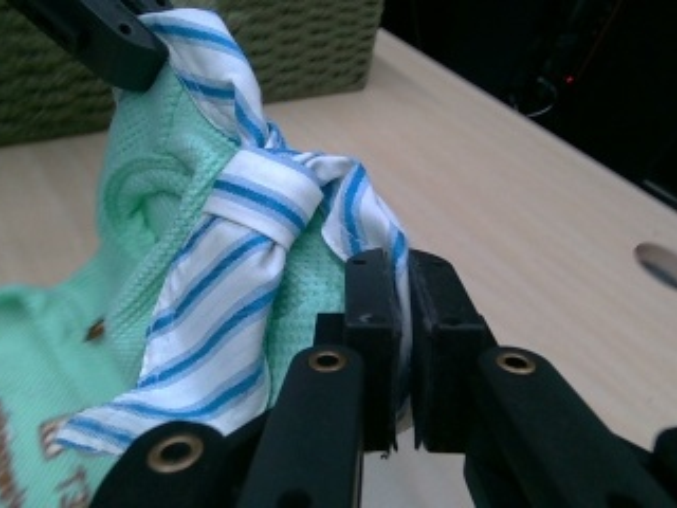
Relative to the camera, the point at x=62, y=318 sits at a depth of 21.1 centimeters.
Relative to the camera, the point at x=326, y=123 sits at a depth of 37.9 centimeters.
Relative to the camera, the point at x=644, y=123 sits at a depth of 131.1 centimeters.
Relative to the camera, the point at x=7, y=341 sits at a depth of 19.9 centimeters.
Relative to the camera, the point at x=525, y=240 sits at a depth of 31.7 centimeters.
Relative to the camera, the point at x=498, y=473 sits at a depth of 6.3 centimeters.
